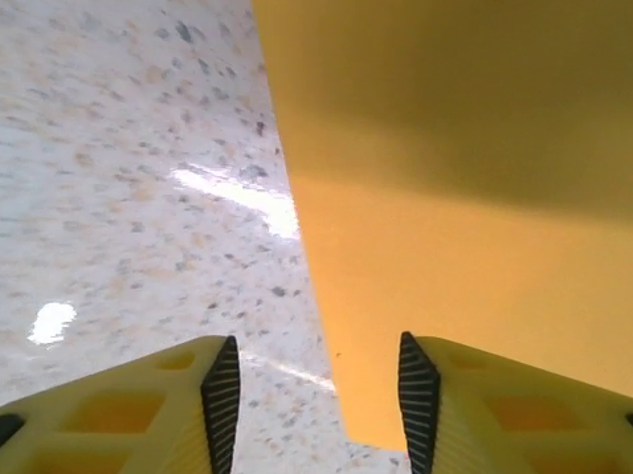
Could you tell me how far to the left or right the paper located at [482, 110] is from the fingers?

1.4 inches to the right, approximately.

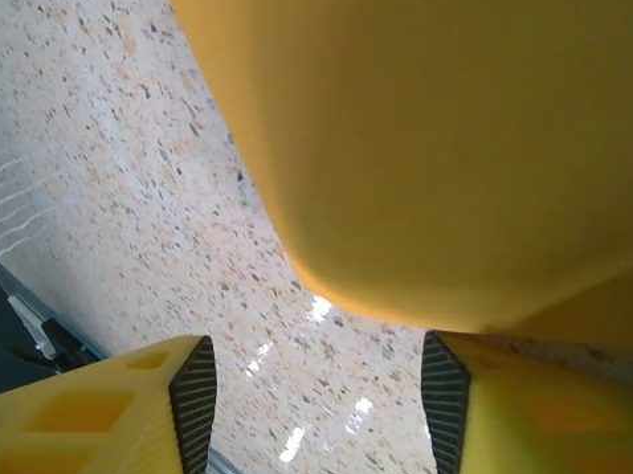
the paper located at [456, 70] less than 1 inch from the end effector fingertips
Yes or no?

no

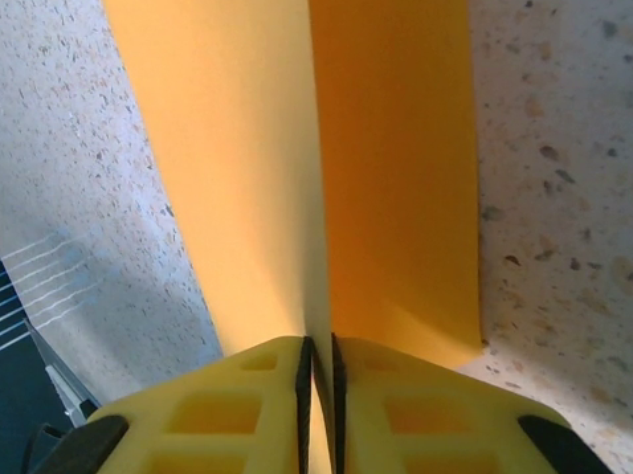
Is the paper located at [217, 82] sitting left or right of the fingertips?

Left, as far as I can tell.

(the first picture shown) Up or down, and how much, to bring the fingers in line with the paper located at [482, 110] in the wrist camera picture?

Should be 1.3 inches up.

